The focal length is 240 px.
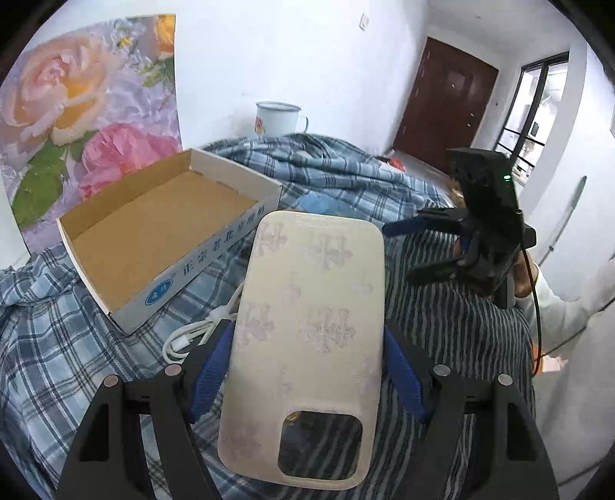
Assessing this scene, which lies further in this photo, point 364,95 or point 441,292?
point 364,95

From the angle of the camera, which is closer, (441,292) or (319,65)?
(441,292)

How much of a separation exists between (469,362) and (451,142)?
3.688m

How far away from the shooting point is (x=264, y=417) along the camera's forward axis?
84 millimetres

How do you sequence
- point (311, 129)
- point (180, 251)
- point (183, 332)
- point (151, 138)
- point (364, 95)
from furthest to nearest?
point (364, 95) > point (311, 129) > point (151, 138) > point (180, 251) > point (183, 332)

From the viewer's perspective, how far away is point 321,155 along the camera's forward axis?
0.466 m

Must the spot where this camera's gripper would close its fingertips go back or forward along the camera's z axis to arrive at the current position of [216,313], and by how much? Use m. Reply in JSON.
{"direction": "forward", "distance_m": 0.036}

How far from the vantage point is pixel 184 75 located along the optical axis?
294 mm

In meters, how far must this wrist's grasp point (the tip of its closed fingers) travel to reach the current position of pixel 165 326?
0.122

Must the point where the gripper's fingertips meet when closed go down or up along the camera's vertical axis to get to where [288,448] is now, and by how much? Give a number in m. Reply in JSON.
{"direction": "down", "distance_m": 0.089}

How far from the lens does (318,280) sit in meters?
0.112

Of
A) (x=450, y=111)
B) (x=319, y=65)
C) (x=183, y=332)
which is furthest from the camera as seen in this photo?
(x=450, y=111)

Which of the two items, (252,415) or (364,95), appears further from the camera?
(364,95)

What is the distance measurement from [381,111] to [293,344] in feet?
7.023

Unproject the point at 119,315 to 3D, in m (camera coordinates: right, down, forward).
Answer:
(-0.134, 0.041, 0.126)

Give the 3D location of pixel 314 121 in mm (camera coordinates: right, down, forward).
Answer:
(29, -549, 835)

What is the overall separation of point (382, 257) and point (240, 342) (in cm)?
8.0

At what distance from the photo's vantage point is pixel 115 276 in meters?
0.174

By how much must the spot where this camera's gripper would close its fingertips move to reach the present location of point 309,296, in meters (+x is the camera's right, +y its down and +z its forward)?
(0.001, -0.017, -0.022)

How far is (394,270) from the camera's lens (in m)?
0.248

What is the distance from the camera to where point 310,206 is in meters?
0.255

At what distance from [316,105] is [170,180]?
71.2 cm

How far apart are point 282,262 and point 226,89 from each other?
0.503 meters

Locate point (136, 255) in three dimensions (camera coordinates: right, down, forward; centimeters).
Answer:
(-17.7, -0.3, 19.9)

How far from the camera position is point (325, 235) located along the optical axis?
0.401 ft

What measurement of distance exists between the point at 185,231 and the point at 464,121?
148.80 inches

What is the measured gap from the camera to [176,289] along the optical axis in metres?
0.182
